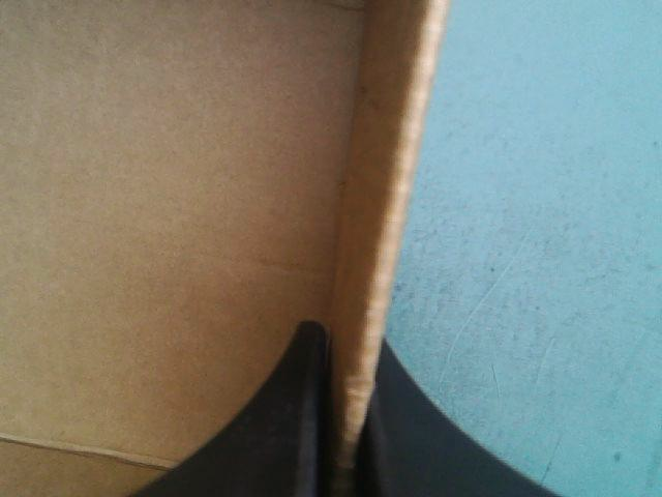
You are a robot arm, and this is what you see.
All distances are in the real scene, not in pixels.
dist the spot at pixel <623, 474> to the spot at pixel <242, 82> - 0.278m
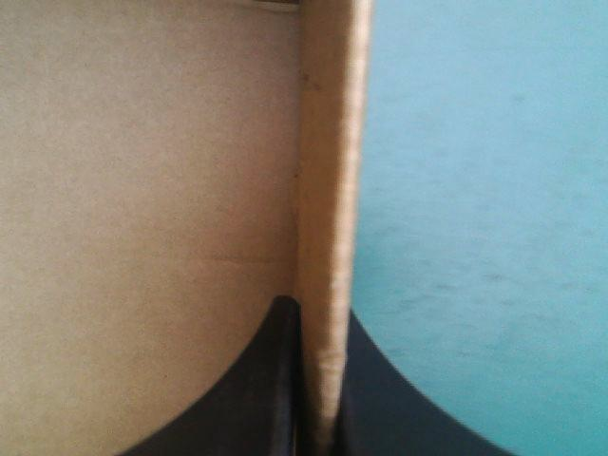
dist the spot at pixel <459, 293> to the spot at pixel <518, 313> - 0.025m
